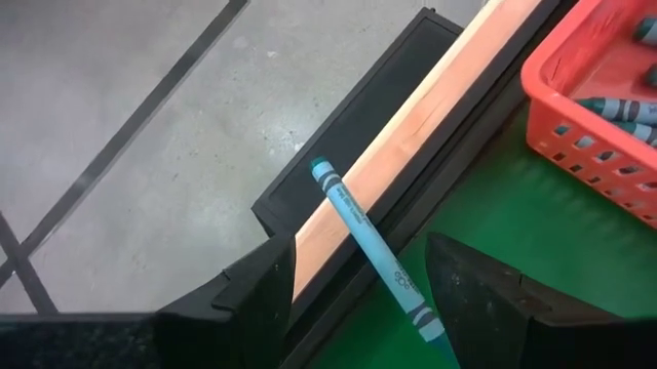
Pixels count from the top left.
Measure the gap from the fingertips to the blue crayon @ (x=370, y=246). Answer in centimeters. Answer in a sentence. The Euclidean distance from the gripper fingertips to the blue crayon @ (x=370, y=246) is 2 centimeters.
